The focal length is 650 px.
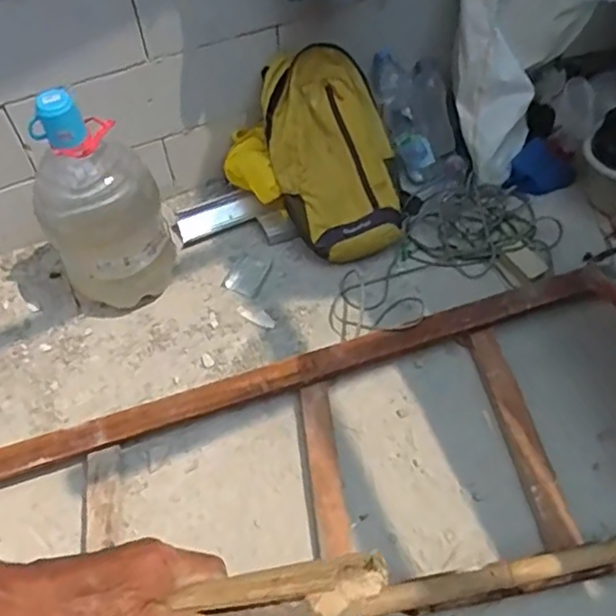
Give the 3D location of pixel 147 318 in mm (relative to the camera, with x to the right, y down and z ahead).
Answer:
(-379, 24, 1536)

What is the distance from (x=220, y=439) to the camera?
134.6cm

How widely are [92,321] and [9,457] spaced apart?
1.200ft

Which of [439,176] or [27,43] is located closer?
[27,43]

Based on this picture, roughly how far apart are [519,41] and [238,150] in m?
0.71

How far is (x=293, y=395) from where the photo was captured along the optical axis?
1.37 meters

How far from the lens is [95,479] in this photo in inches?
49.75

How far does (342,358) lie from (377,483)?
0.845 feet

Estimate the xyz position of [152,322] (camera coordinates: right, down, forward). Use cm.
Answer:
(-35.6, 3.4, 149.5)

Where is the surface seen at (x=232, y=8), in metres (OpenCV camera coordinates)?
(-0.156, -0.622, 1.353)

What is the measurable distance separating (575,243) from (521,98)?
38.7 cm

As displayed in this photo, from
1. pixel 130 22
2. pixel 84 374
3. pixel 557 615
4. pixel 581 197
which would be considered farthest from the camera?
pixel 581 197

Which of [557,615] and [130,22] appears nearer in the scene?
[557,615]

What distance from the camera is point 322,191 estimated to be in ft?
4.94

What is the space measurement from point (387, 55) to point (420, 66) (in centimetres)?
11.3

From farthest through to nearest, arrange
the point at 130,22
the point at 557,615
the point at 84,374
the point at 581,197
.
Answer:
the point at 581,197
the point at 84,374
the point at 130,22
the point at 557,615

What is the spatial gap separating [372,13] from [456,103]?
0.990 ft

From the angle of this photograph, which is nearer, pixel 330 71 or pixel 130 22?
pixel 130 22

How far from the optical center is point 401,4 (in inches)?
60.61

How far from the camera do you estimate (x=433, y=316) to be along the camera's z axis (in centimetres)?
138.9

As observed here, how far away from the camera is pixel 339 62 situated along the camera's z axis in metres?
1.52

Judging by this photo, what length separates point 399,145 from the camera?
1716 millimetres

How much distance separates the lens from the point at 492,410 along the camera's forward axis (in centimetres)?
133.7
